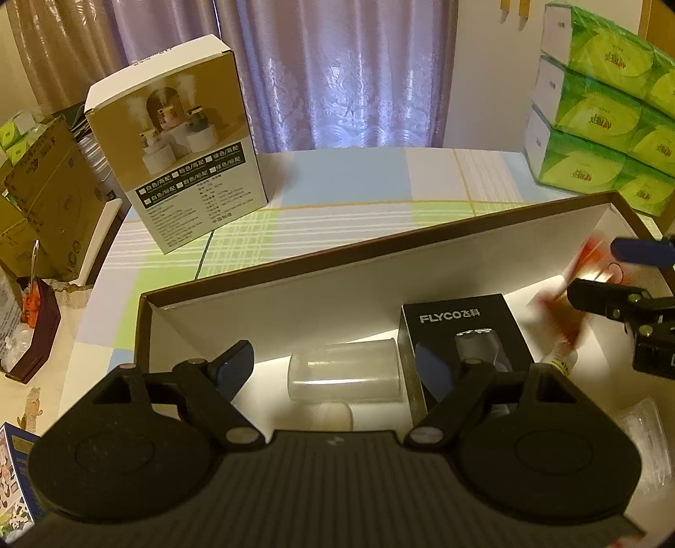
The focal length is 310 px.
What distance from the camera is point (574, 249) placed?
8.81 inches

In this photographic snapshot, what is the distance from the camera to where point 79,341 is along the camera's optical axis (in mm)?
249

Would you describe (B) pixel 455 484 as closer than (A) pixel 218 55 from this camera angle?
Yes

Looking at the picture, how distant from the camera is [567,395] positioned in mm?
67

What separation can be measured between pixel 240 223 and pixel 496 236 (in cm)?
25.7

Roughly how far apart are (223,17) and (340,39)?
0.427 meters

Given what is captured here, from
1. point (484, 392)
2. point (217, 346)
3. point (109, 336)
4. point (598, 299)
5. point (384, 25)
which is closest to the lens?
point (484, 392)

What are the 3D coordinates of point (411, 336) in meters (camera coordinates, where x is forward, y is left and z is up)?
(0.191, -0.048, -0.042)

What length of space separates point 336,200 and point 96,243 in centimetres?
92.5

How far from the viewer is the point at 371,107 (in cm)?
113.4

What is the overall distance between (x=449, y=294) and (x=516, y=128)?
116.9 cm

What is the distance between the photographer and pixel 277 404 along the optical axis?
217 millimetres

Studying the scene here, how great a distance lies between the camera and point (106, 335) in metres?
0.255

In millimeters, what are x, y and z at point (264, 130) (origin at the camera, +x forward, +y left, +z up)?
(1163, 284, 561)

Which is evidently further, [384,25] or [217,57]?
[384,25]

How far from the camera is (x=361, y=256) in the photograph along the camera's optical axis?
15.8cm

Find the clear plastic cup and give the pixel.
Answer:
(344, 375)

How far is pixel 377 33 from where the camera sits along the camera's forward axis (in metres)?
0.880
